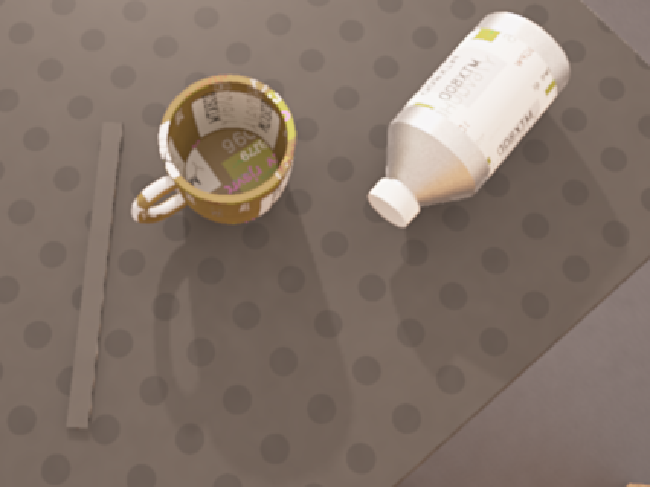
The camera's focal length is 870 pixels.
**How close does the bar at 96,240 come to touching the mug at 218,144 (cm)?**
3.2 cm

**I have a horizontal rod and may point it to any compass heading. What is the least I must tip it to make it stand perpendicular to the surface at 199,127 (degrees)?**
7 degrees

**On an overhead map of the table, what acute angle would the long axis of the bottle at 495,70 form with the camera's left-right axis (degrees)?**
50 degrees

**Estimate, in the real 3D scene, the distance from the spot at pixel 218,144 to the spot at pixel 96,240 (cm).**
10.3 cm

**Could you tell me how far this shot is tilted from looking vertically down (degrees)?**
14 degrees

